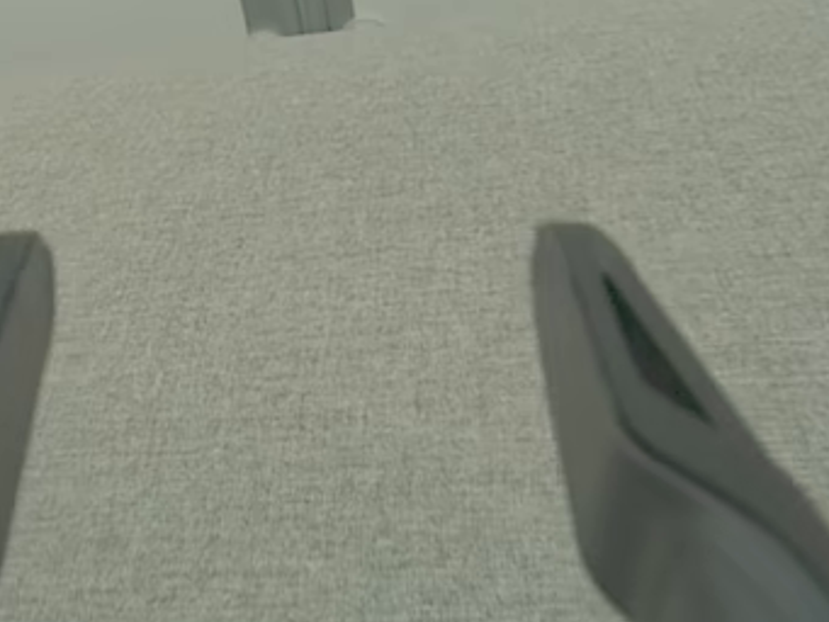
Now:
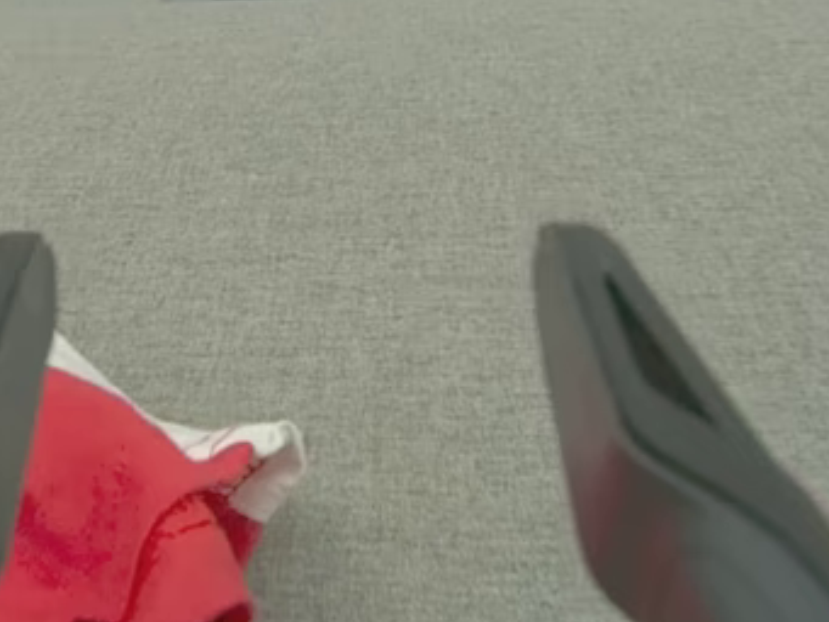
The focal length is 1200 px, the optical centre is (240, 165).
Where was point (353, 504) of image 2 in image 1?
[465, 453]
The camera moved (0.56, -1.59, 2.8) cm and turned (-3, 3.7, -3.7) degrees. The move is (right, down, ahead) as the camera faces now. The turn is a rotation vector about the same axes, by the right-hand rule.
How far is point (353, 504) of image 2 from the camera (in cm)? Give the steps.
In image 1: (465, 453)
Lens distortion: small
With the camera's turn undone = (465, 453) rotated by (3, -3.7, 3.7) degrees = (367, 396)
Shift in y = 396 - 504 = -108 px
Pixels from centre = 396 - 165 = 231 px
Depth = (focal length * move down - pixels from centre * move ahead) / shift = (1200 * (-1.59) - 231 * 2.8) / (-108) = (-1908 - 646.8) / (-108) = -2554.8 / (-108) = 23.7 cm
